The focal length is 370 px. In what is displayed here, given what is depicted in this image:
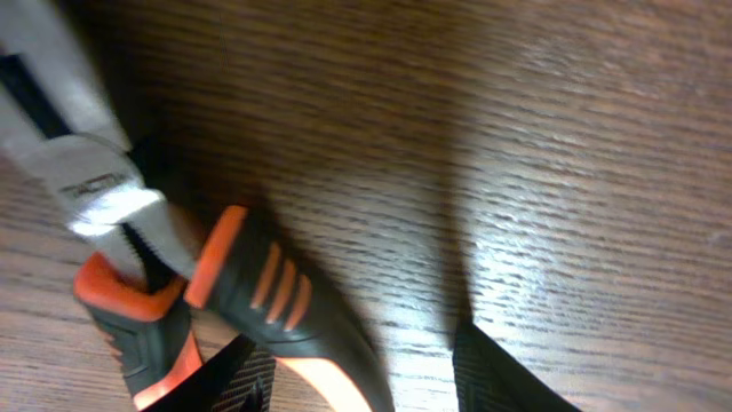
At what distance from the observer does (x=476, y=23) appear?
0.059m

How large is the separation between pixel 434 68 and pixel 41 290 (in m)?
0.104

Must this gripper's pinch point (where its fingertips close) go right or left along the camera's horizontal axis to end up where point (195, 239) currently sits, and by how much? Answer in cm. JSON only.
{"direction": "left", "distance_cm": 2.9}

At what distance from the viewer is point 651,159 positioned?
71 millimetres

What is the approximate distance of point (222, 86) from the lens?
0.065m

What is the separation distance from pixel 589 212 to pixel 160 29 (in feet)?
0.287

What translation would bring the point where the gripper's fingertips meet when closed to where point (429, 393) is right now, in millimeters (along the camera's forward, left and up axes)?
(14, -20, -20)

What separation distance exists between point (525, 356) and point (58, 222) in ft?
0.386

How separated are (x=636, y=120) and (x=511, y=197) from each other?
1.00 inches

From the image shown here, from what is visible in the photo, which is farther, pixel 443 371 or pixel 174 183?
pixel 443 371

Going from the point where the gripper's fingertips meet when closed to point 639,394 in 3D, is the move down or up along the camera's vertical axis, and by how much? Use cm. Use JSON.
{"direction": "down", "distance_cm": 2.1}

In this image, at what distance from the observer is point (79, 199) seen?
5.6 centimetres

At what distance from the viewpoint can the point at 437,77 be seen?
6.4cm

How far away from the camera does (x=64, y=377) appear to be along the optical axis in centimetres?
10.6

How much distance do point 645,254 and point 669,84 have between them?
0.127 ft

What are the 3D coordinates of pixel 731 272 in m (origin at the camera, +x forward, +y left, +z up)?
(0.085, -0.085, -0.016)

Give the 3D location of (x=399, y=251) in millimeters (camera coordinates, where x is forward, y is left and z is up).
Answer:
(82, -8, -10)

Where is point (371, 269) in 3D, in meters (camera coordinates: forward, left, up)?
(0.085, -0.002, -0.015)

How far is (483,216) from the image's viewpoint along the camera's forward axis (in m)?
0.078

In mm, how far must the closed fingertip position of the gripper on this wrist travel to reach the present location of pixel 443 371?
27

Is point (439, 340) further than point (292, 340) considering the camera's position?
Yes

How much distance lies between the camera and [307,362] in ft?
0.253

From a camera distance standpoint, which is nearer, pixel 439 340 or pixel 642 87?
pixel 642 87

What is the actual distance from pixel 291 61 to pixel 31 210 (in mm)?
65

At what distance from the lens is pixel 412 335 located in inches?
3.79
